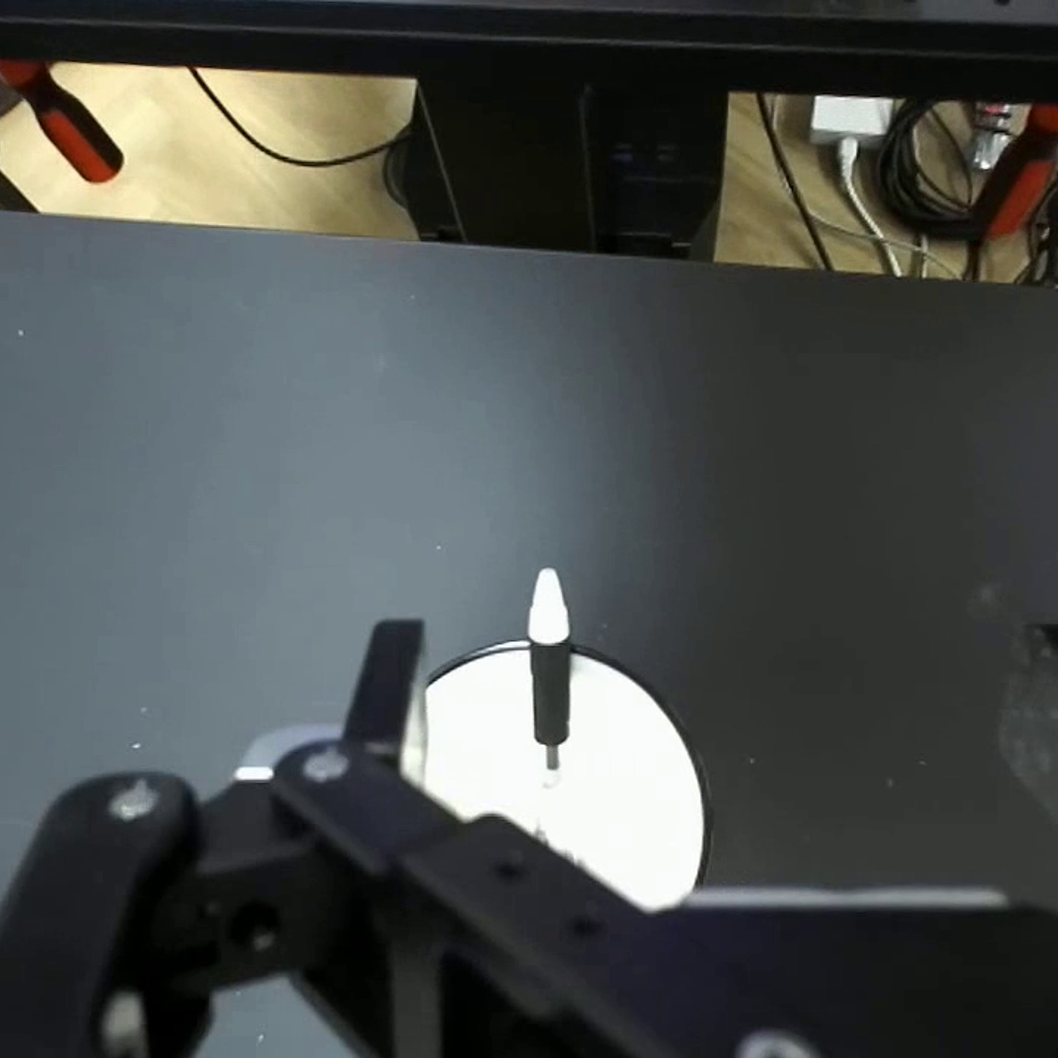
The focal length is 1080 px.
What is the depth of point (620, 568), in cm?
39.3
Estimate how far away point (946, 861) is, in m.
0.35
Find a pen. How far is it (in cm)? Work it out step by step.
Location: (549, 692)
Edges: (545, 570), (557, 748)
Span in pixels = √((557 - 545)² + (748 - 570)²) = 178 px
Actual span ≈ 5.0 cm
Distance from the camera = focal length × actual span / span in pixels = 1080 × 5.0 / 178 = 30.3 cm
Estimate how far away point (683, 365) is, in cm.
41.1
